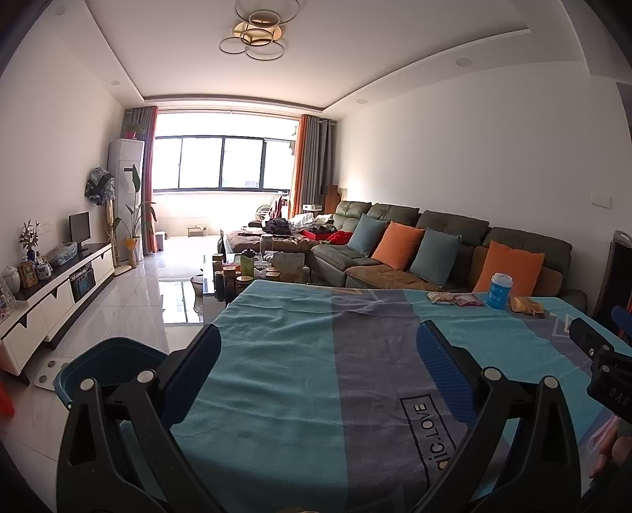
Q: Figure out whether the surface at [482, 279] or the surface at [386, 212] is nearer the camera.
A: the surface at [482, 279]
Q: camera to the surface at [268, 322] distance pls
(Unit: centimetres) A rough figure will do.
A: 37 centimetres
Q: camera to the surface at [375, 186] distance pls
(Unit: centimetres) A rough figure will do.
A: 307 centimetres
